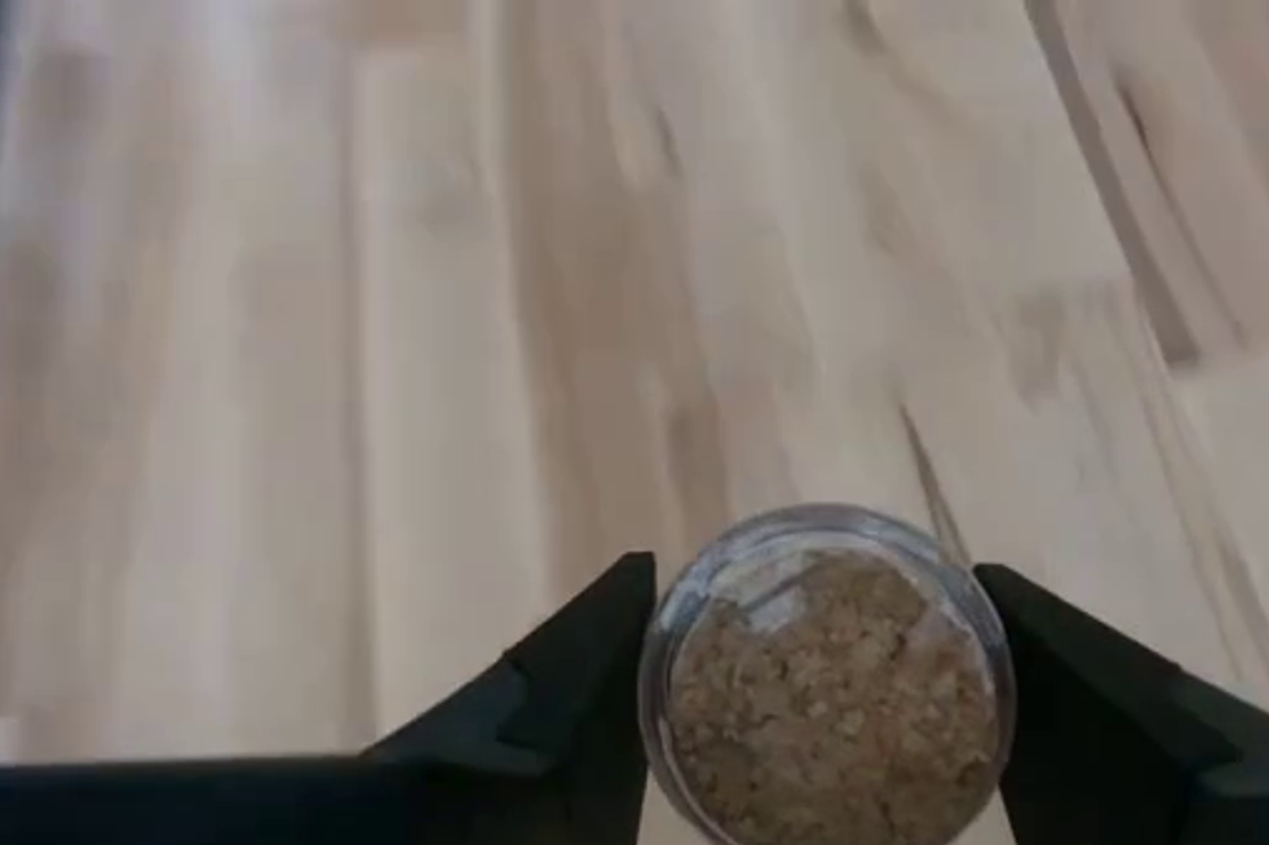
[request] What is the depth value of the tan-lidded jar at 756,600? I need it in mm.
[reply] 77 mm or so.
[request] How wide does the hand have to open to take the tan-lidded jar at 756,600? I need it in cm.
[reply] I'd put it at 3.6 cm.
